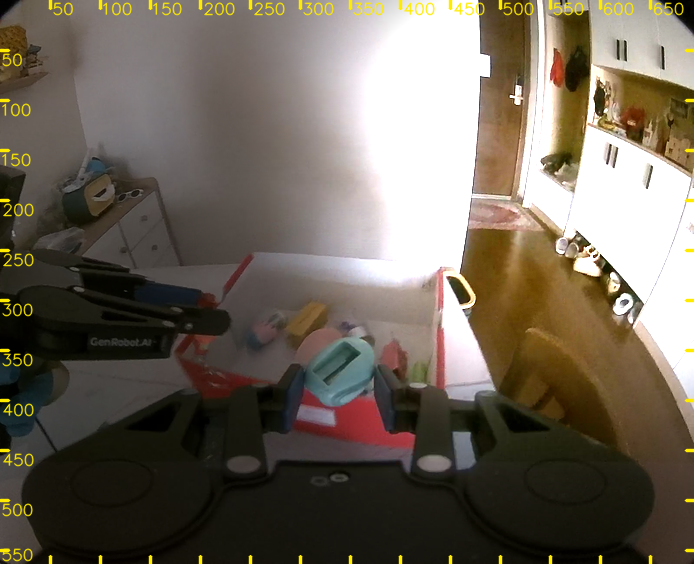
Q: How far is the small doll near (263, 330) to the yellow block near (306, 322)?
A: about 6.3 cm
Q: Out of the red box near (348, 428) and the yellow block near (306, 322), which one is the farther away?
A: the yellow block
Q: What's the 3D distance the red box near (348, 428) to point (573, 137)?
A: about 304.9 cm
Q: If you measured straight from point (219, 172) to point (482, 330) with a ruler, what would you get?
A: about 137.9 cm
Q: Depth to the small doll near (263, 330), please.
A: about 44.8 cm
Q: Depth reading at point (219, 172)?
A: about 112.3 cm
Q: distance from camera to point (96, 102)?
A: about 86.1 cm
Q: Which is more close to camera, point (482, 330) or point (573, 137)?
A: point (482, 330)
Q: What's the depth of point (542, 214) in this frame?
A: about 230.9 cm
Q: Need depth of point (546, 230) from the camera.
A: about 220.1 cm
